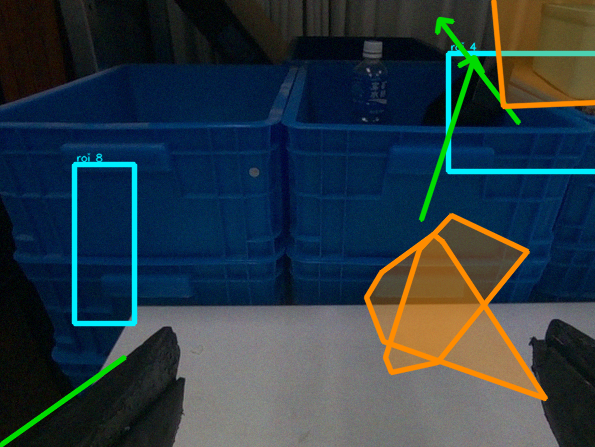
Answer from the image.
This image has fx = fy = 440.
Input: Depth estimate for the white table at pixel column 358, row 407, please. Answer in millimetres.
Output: 375
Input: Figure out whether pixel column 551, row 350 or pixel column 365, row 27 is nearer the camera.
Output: pixel column 551, row 350
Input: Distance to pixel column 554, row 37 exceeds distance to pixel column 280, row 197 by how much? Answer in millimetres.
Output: 113
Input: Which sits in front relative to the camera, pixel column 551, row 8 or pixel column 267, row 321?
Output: pixel column 267, row 321
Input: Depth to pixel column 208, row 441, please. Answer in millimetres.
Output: 351
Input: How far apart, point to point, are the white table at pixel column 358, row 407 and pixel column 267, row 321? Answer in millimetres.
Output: 147
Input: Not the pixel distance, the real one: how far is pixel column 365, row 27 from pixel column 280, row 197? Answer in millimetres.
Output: 1560
